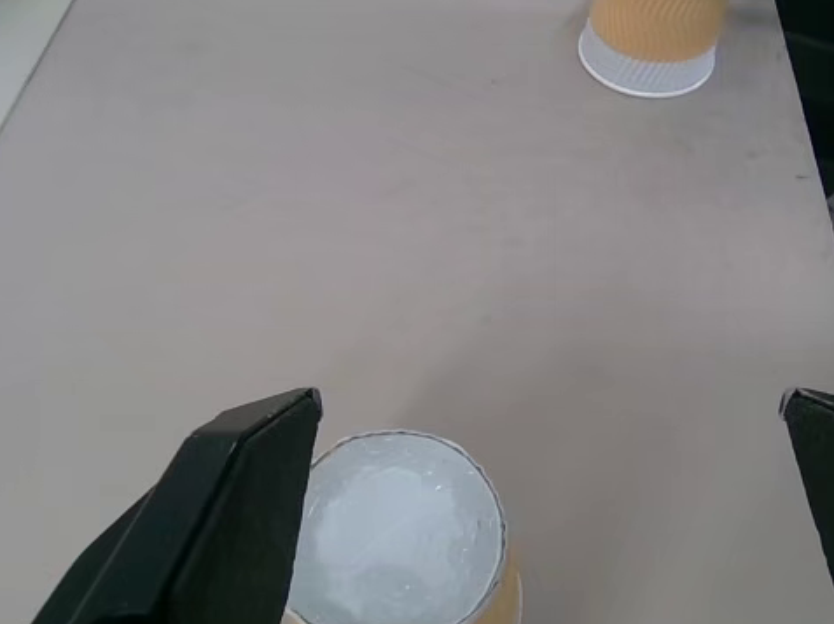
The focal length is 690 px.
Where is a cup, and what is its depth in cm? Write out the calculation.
Position in the image: (649, 39)
Endpoints: (594, 5), (715, 45)
Apparent size = sqrt((715 - 594)^2 + (45 - 5)^2) = 127 px
True size ≈ 6.6 cm
Depth = focal length * true size / apparent size = 690 * 6.6 / 127 = 35.9 cm
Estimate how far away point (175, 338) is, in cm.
27.4
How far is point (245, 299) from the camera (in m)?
0.284
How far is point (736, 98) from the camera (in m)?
0.359
